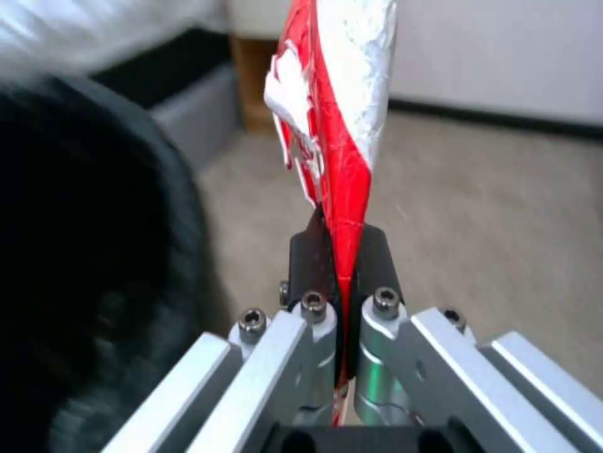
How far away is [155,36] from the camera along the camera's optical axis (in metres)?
0.845

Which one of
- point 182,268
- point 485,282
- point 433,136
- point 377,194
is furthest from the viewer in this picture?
point 433,136

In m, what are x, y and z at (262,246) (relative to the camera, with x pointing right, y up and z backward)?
(-0.100, -0.038, -0.764)

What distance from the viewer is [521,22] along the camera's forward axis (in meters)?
0.896

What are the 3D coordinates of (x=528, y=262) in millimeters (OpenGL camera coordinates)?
(486, -58, -653)

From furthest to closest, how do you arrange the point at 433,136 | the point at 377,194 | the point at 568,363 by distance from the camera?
1. the point at 433,136
2. the point at 377,194
3. the point at 568,363

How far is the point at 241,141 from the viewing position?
1.161 metres

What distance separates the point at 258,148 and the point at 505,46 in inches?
32.63

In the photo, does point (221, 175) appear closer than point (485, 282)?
No

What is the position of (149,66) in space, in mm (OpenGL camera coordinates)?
(-435, 343, -869)

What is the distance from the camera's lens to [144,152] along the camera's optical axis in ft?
0.816

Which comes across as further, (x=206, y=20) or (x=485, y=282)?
(x=206, y=20)

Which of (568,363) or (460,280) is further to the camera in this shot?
(460,280)

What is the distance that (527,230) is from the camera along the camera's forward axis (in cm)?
71.8

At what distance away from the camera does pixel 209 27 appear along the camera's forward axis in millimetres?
1031

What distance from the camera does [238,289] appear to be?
2.237 ft

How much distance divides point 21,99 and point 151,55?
2.281 ft

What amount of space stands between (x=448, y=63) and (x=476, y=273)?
63.9 centimetres

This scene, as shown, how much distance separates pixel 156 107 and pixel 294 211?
0.474 metres

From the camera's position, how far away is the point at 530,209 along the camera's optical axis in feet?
2.510

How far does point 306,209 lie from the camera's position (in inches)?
33.41

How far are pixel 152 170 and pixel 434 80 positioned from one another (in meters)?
1.078

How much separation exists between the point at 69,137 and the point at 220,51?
91.9 cm
